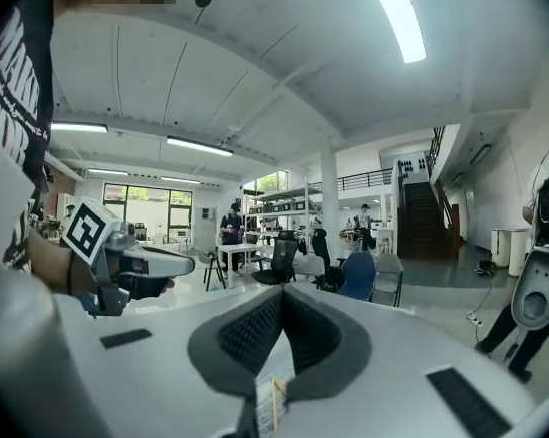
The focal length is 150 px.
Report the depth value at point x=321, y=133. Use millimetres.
Around 2466 mm.

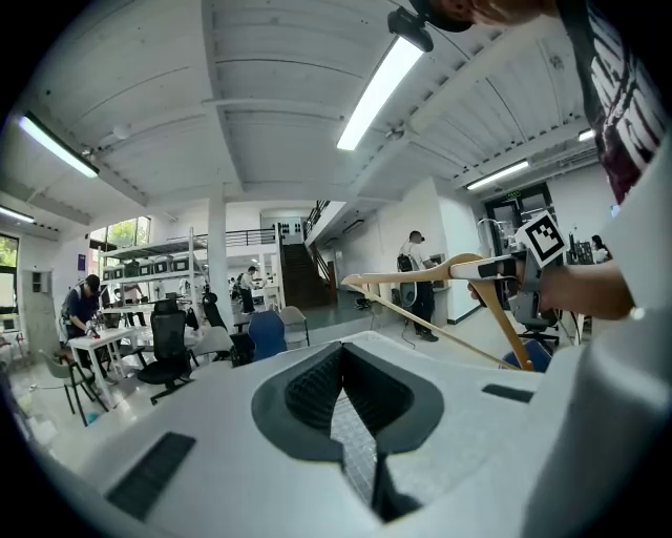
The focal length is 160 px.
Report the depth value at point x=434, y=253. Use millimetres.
Around 2702 mm.

